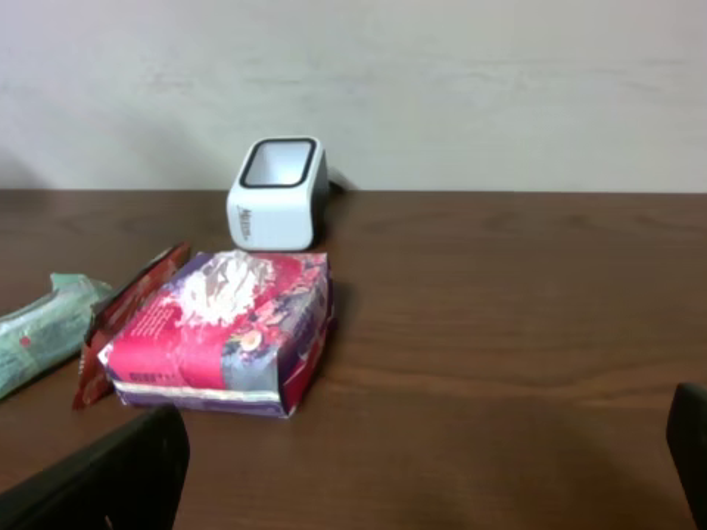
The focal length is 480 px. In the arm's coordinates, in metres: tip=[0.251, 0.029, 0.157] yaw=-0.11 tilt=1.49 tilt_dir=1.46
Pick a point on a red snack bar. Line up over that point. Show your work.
Red snack bar: pixel (117, 309)
Spot straight below the gripper: below the picture
Gap right in the picture ≈ -0.237 m
Gap up in the picture ≈ 0.236 m
Picture right, in the arm's axes = (cos(yaw), sin(yaw)) = (cos(-0.11), sin(-0.11)) = (0.994, -0.110)
Picture up, in the arm's axes = (-sin(yaw), cos(yaw)) = (0.110, 0.994)
Move = gap right * picture right + gap up * picture up = -0.237 * (0.994, -0.110) + 0.236 * (0.110, 0.994) = (-0.210, 0.261) m
New position = tip + move = (0.251, 0.029) + (-0.210, 0.261) = (0.041, 0.290) m
Length of the move = sqrt((-0.210)^2 + 0.261^2) = 0.335 m
Lined up before moving (within 0.02 m)? 0.335 >= 0.02, so no
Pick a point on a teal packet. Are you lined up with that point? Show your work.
Teal packet: pixel (12, 345)
Spot straight below the gripper: below the picture
Gap right in the picture ≈ -0.287 m
Gap up in the picture ≈ 0.193 m
Picture right, in the arm's axes = (cos(yaw), sin(yaw)) = (cos(-0.11), sin(-0.11)) = (0.994, -0.110)
Picture up, in the arm's axes = (-sin(yaw), cos(yaw)) = (0.110, 0.994)
Move = gap right * picture right + gap up * picture up = -0.287 * (0.994, -0.110) + 0.193 * (0.110, 0.994) = (-0.264, 0.223) m
New position = tip + move = (0.251, 0.029) + (-0.264, 0.223) = (-0.013, 0.252) m
Length of the move = sqrt((-0.264)^2 + 0.223^2) = 0.346 m
Lined up (within 0.02 m)? 0.346 >= 0.02, so no
